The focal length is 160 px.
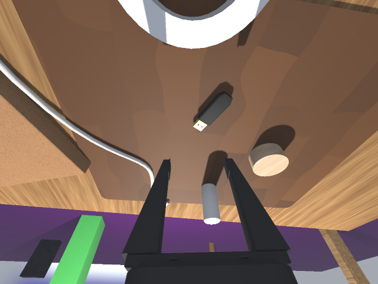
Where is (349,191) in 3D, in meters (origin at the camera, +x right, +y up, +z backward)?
(0.298, -0.093, -0.302)

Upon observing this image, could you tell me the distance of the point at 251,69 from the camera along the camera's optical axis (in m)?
0.15

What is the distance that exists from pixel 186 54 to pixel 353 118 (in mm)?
204

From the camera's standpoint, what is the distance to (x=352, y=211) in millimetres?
355

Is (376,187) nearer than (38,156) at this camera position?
No

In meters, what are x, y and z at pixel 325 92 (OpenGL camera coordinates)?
(0.140, 0.051, -0.167)

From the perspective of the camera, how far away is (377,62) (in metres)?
0.15

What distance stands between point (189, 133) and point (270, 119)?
9.6 centimetres

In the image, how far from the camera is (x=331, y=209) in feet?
1.15

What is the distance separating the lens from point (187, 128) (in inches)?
7.73

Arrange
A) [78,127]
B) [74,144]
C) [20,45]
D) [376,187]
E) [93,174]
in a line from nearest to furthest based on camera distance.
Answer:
[20,45], [78,127], [74,144], [93,174], [376,187]

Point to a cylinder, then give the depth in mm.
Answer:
[268,159], 205 mm

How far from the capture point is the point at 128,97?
0.552ft

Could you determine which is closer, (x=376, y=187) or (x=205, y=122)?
(x=205, y=122)

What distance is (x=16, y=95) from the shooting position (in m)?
0.16

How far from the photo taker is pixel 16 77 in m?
0.15

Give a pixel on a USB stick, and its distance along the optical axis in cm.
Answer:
(213,110), 17.1 cm

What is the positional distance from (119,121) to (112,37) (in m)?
0.09
